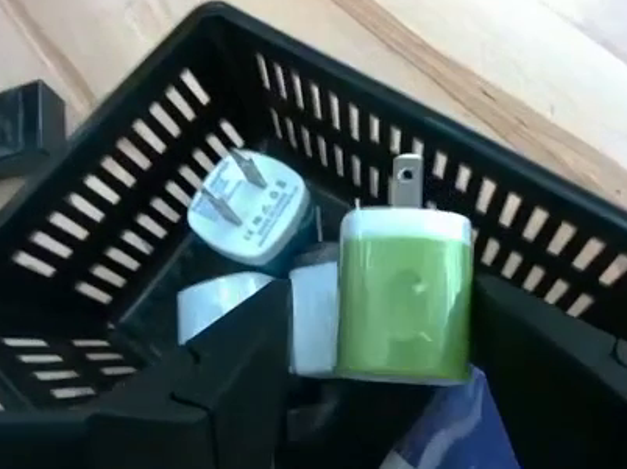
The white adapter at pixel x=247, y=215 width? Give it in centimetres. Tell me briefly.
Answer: Just about 3.4 cm.
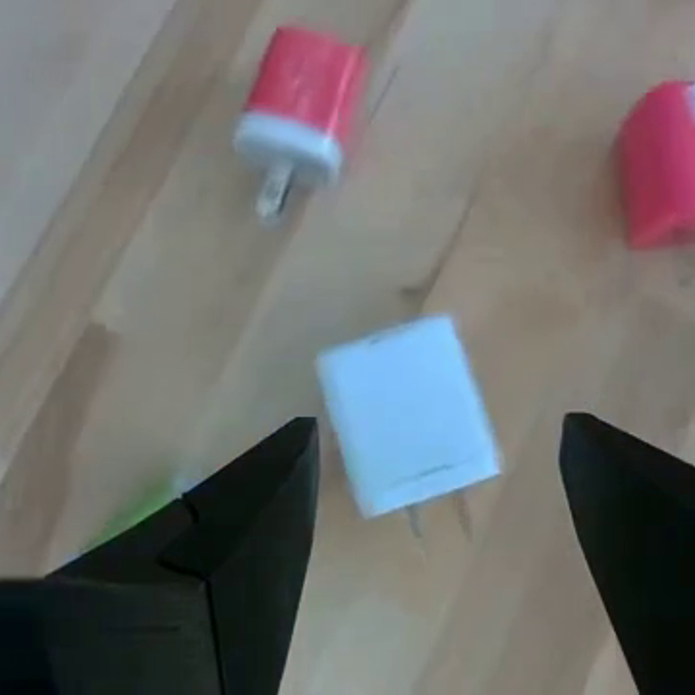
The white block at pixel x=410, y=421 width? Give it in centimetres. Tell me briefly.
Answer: Just about 3.8 cm.
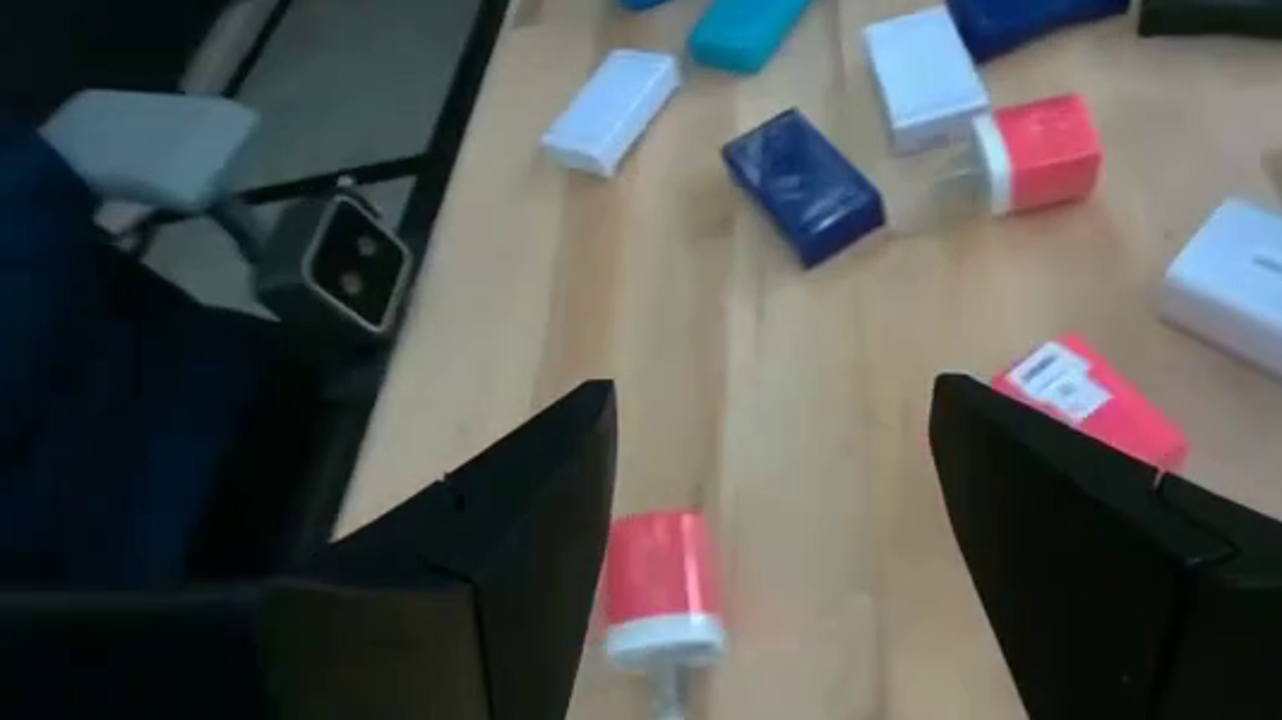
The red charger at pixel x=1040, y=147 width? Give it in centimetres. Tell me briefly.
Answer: Just about 3.5 cm.
